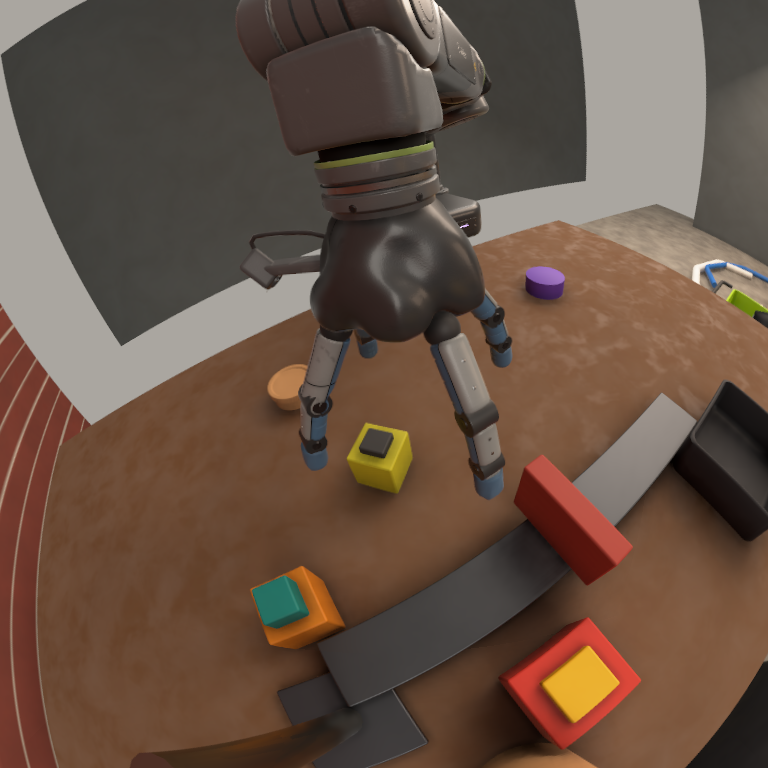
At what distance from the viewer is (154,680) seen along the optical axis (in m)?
0.190

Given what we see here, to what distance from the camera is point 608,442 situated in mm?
309

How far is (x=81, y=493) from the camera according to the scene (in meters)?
0.372

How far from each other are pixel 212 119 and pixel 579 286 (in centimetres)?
286.4

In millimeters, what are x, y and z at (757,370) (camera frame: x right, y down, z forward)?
(590, -21, 309)

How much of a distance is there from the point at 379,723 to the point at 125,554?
340mm

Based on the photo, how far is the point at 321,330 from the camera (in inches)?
7.31

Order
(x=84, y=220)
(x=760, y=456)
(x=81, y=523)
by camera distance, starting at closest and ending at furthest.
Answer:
(x=760, y=456) → (x=81, y=523) → (x=84, y=220)

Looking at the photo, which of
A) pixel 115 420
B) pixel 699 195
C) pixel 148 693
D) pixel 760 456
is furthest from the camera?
pixel 699 195

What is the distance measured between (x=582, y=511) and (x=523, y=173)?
15.017 ft

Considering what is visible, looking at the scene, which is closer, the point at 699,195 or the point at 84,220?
the point at 84,220

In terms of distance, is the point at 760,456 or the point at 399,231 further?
the point at 760,456

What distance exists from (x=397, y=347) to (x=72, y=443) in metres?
0.642

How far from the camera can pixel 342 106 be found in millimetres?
102

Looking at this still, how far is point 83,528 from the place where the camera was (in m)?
0.326

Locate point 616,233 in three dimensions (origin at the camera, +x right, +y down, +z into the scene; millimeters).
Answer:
(2161, -1399, 2468)

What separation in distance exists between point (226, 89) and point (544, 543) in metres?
3.163

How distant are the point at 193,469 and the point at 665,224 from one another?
446.0 centimetres

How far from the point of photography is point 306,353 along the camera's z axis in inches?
20.03

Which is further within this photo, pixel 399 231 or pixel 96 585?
pixel 96 585

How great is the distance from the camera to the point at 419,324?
0.156 metres

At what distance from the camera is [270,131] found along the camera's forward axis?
2.159 m

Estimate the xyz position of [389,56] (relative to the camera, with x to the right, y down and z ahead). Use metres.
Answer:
(0.002, -0.118, 0.083)
